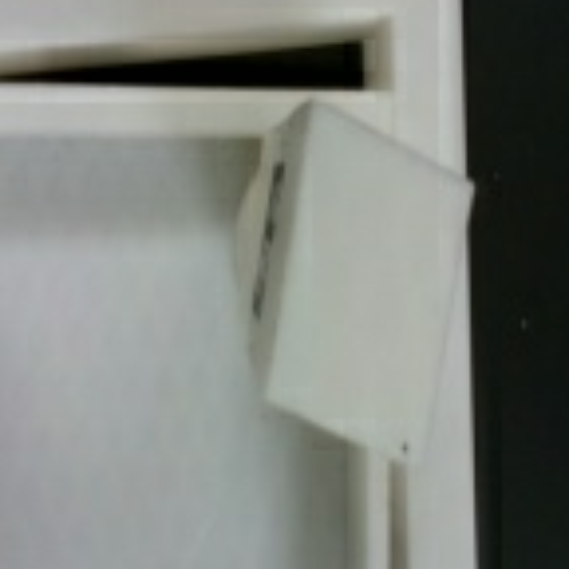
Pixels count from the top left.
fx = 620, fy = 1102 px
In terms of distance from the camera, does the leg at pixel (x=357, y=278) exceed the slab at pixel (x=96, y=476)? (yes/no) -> no
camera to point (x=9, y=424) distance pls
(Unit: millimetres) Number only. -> 183
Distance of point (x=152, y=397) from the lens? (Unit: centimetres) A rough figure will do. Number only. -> 19
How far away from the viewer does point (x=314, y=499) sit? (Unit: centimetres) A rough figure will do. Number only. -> 20
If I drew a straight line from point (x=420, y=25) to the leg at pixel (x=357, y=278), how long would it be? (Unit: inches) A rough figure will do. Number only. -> 3
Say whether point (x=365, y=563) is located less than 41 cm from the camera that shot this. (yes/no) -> yes
